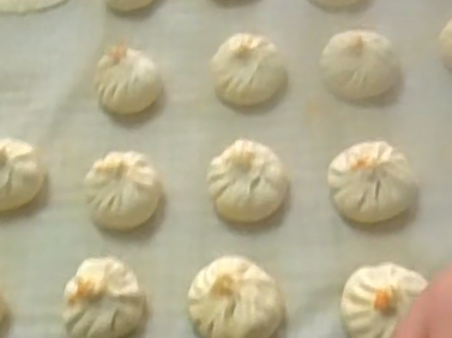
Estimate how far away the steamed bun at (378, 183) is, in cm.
53.7
